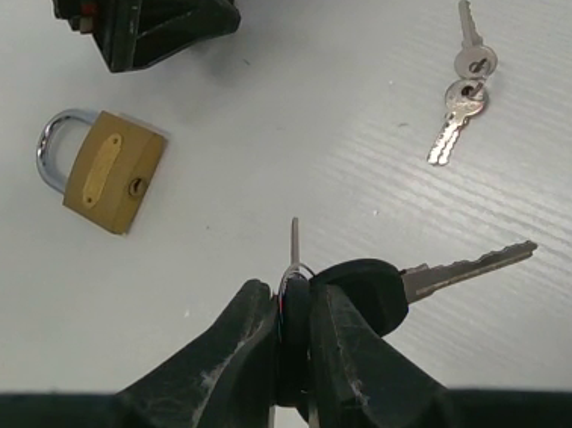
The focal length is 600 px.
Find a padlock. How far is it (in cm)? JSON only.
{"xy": [103, 188], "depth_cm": 36.2}
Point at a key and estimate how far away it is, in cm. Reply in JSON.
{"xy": [466, 97], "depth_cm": 28.9}
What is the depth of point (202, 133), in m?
0.358
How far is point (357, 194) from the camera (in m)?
0.307
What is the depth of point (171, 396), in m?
0.074
